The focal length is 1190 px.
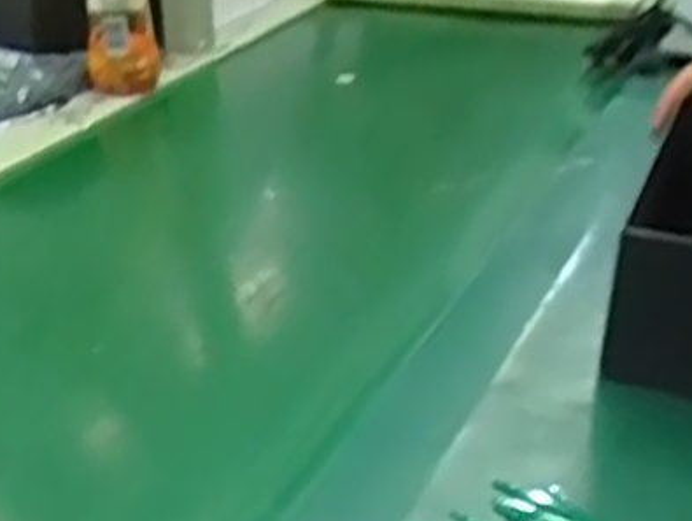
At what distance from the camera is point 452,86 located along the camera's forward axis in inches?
51.99

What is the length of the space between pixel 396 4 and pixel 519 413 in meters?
1.118

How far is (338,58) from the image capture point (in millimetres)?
1677

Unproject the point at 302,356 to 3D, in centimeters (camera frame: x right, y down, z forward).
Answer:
(-5.0, 11.0, 135.1)

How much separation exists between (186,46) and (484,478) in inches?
30.49

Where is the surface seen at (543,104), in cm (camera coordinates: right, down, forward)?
(18.9, -14.8, 117.3)

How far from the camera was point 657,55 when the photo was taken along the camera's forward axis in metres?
1.226

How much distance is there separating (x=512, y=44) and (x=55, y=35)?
0.460 meters

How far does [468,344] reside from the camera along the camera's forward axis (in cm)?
74.3

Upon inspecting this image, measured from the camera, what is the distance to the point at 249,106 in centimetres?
186.7

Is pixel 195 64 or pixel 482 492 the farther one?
pixel 195 64

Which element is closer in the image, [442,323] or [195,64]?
[442,323]

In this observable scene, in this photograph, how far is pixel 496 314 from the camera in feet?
2.391

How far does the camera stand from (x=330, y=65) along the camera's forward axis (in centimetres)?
170.5

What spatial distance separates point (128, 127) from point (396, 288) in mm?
373

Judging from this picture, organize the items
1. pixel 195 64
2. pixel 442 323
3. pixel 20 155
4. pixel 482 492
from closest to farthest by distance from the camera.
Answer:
pixel 482 492 < pixel 442 323 < pixel 20 155 < pixel 195 64

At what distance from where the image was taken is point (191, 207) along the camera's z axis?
1208 millimetres

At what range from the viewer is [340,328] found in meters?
1.378

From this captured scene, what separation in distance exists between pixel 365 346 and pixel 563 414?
2.304 feet

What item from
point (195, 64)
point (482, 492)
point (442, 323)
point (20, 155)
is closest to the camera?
point (482, 492)

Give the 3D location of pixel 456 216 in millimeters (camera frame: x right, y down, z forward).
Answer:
(115, -45, 1264)

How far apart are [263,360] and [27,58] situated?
385 millimetres
